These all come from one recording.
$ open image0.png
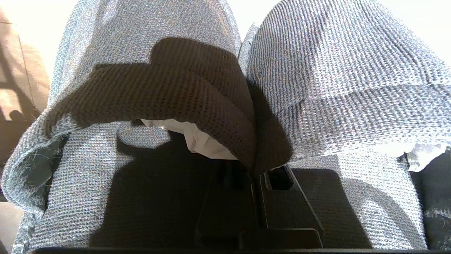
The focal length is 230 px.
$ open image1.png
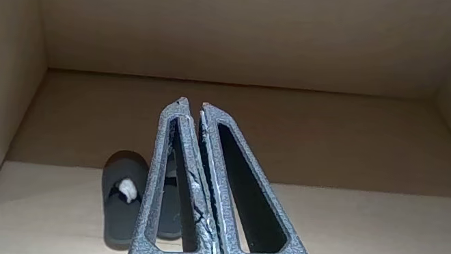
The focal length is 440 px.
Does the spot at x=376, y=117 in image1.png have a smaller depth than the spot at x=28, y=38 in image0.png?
nope
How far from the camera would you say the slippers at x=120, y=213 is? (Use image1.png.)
90cm
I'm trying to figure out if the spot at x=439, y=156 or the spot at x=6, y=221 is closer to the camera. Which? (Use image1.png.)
the spot at x=6, y=221
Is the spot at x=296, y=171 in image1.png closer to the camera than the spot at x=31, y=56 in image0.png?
nope
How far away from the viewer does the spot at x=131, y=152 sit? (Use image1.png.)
102cm
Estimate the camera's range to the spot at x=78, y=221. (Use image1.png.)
89cm
